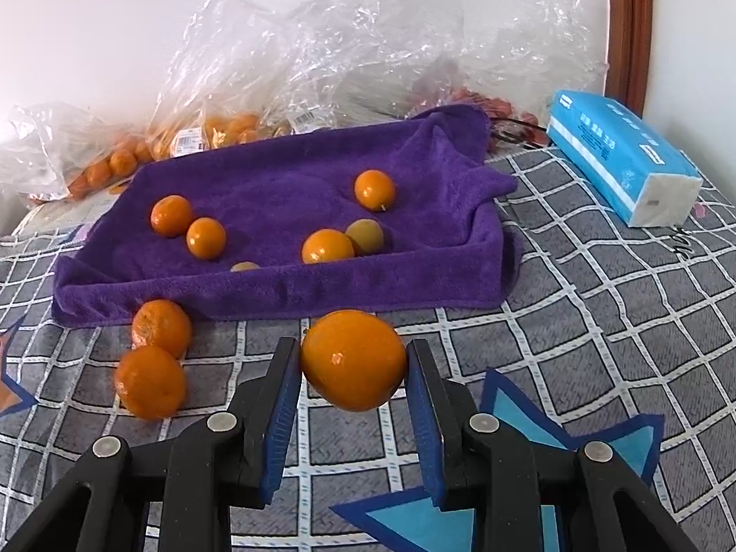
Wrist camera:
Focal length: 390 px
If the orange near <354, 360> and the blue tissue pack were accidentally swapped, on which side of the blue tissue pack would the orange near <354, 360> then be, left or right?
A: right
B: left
A
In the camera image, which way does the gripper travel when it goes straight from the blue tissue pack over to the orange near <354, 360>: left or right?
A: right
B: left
B
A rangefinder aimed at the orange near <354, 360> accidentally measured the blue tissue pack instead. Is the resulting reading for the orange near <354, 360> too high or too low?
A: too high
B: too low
A
